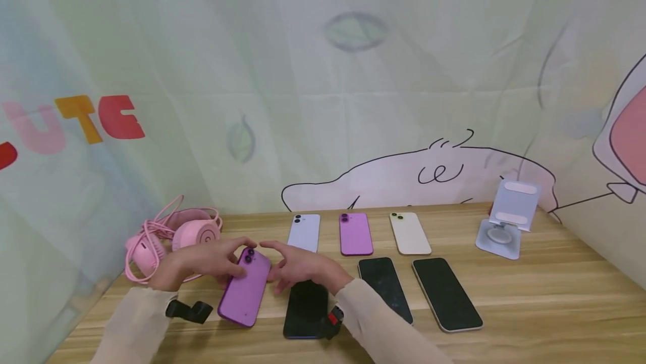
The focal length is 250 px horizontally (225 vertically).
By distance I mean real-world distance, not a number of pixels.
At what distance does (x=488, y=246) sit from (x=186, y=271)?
1.904 feet

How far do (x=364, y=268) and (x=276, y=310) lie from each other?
7.18 inches

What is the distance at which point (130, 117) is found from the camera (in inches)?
19.88

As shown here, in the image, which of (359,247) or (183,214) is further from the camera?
(183,214)

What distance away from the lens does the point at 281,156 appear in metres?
0.57

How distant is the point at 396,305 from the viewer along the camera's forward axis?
1.454 ft

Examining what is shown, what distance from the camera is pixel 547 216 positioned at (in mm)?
617

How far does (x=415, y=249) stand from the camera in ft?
1.75

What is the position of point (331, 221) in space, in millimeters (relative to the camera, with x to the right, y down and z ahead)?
(-5, 109, 623)

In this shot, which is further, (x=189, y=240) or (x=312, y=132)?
(x=312, y=132)

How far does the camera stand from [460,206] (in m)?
0.67

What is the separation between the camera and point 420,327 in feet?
1.29

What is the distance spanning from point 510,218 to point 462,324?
26.1 cm

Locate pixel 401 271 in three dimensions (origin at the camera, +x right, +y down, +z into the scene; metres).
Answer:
(0.133, 0.194, 0.482)

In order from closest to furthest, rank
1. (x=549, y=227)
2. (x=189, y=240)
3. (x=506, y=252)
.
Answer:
(x=189, y=240), (x=506, y=252), (x=549, y=227)

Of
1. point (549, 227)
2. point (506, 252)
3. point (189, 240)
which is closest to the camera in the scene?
point (189, 240)

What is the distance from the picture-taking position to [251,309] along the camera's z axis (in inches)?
16.33

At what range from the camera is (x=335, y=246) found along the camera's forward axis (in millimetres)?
550

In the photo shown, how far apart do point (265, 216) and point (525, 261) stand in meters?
0.60

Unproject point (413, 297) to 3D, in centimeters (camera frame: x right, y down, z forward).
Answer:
(14.2, 22.5, 43.6)

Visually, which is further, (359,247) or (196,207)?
(196,207)

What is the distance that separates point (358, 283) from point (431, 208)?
39.1 cm

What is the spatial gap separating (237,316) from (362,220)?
1.135 ft
